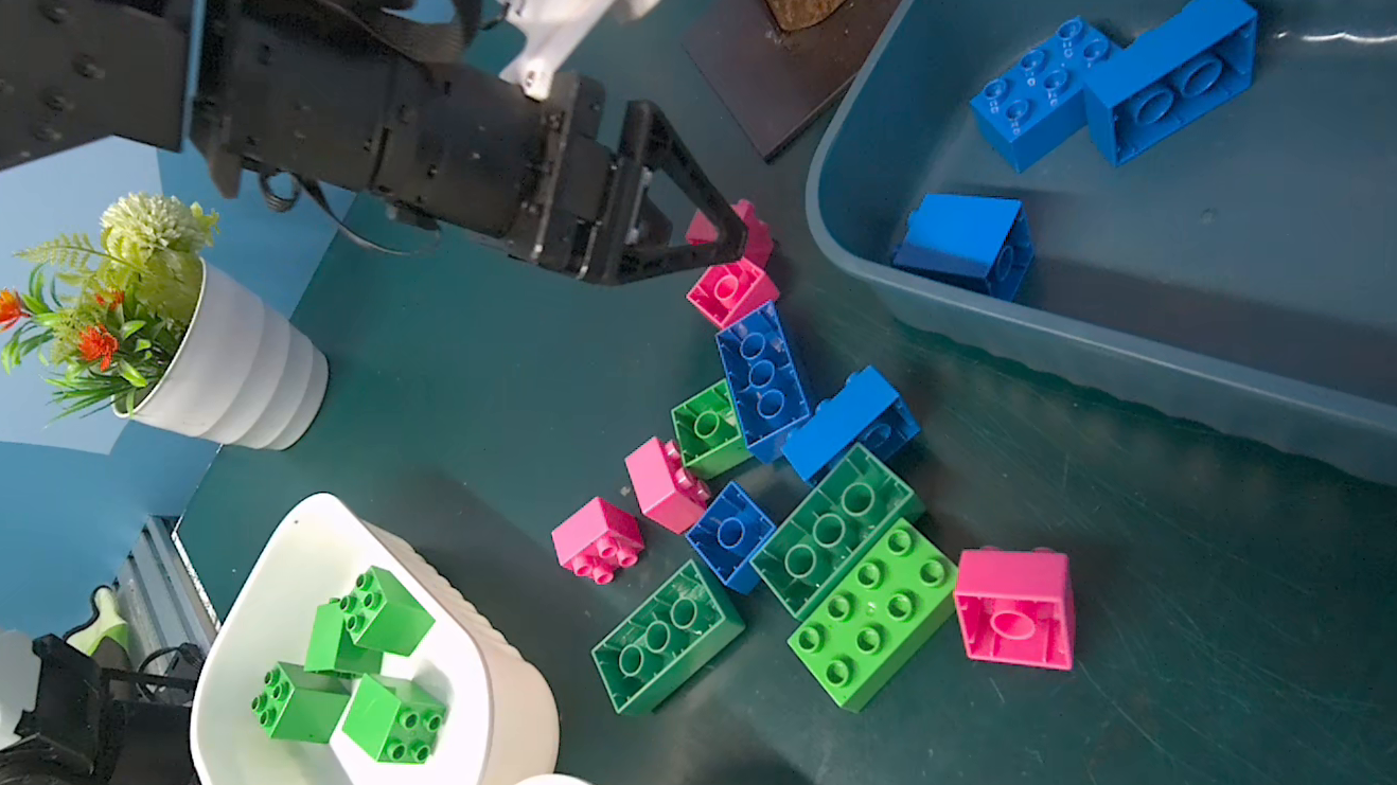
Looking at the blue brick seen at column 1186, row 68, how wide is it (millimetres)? 38 millimetres or so.
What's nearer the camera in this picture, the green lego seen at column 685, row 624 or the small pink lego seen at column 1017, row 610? The nearer one is the small pink lego.
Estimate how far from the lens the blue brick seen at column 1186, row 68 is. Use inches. 10.1 inches from the camera.
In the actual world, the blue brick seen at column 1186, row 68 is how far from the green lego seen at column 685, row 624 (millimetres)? Approximately 271 millimetres.
